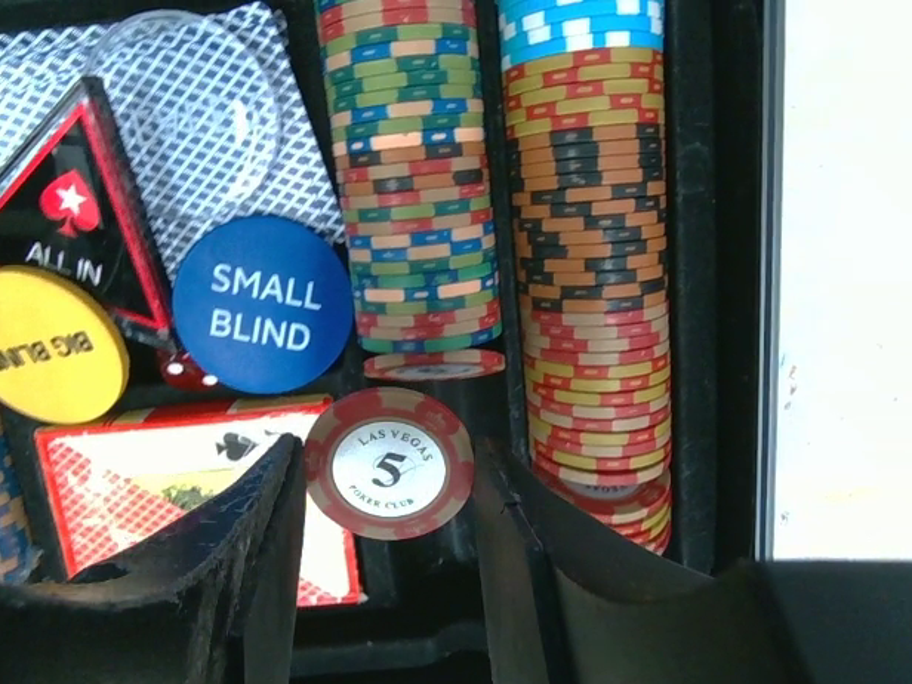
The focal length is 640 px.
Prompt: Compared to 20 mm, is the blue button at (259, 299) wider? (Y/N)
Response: Y

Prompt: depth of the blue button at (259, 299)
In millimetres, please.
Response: About 173 mm from the camera.

